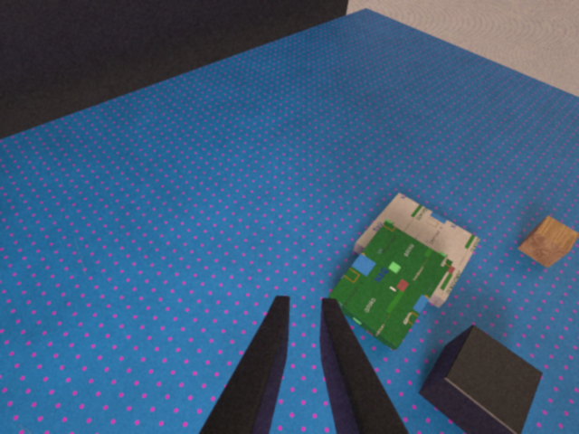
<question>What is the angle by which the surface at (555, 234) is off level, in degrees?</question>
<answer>0°</answer>
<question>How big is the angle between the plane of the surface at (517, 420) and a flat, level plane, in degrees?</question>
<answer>0°</answer>
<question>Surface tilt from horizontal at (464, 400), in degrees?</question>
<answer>89°</answer>
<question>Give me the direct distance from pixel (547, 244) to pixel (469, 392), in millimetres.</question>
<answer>198mm</answer>
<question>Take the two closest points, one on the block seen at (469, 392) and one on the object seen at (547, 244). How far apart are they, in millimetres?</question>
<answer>147mm</answer>
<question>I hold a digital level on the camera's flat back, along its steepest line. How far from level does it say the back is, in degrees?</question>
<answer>39°</answer>
